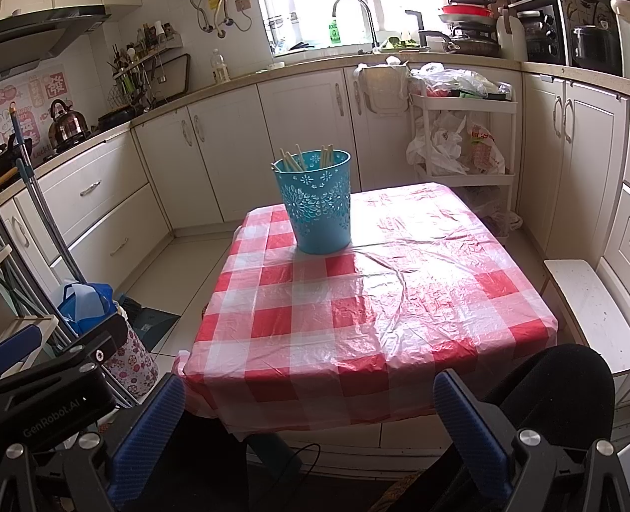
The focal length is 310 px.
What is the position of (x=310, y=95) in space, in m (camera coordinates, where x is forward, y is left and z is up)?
(1.170, 0.015, 0.678)

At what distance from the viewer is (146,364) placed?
2.788ft

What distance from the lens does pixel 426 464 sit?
1.805ft

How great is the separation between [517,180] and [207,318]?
1316 millimetres

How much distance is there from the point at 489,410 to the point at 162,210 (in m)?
1.846

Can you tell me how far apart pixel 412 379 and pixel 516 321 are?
6.34 inches

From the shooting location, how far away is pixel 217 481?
306 millimetres

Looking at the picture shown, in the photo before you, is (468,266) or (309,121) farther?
(309,121)

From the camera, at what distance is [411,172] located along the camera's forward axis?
126.2 centimetres

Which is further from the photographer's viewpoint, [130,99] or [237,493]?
[130,99]

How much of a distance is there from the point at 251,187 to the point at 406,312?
1.243 m

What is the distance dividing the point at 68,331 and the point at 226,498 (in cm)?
57.7

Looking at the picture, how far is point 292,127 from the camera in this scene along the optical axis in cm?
126.7

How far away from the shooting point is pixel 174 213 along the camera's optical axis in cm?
164.5

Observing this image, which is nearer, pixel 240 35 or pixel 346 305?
pixel 346 305

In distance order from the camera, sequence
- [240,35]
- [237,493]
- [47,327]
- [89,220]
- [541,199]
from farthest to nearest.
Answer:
1. [240,35]
2. [89,220]
3. [541,199]
4. [47,327]
5. [237,493]

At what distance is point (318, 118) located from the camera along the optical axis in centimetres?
122.4

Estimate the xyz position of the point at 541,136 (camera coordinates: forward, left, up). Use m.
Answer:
(0.862, -0.849, 0.480)

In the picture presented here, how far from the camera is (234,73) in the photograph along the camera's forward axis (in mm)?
1598

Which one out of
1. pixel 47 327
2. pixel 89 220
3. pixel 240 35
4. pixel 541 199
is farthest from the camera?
pixel 240 35

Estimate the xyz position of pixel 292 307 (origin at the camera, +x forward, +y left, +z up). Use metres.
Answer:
(0.439, 0.032, -0.073)

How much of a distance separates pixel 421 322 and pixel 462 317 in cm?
5.7

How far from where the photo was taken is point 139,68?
148.1 cm
